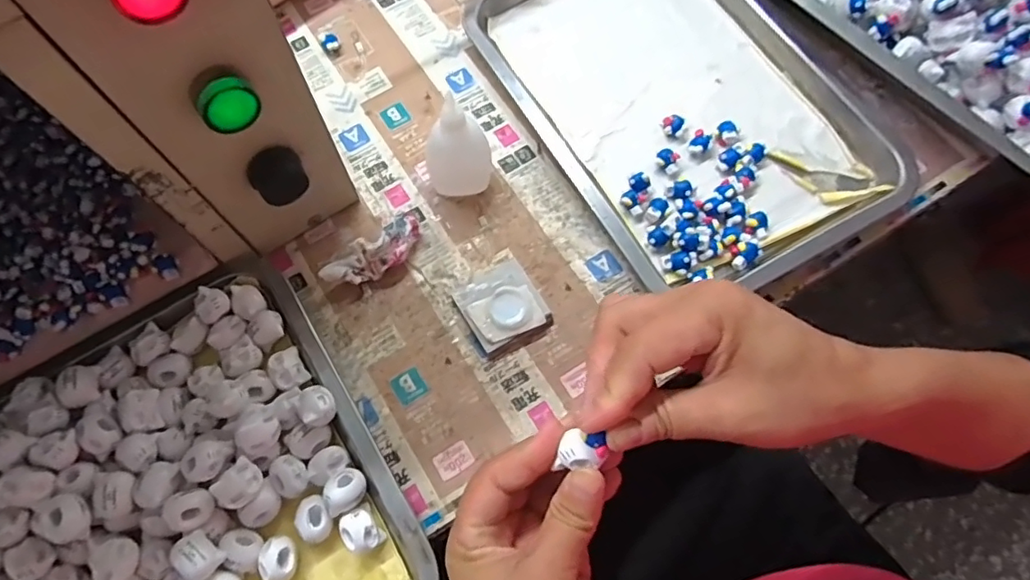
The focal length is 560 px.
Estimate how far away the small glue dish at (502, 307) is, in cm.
37.7
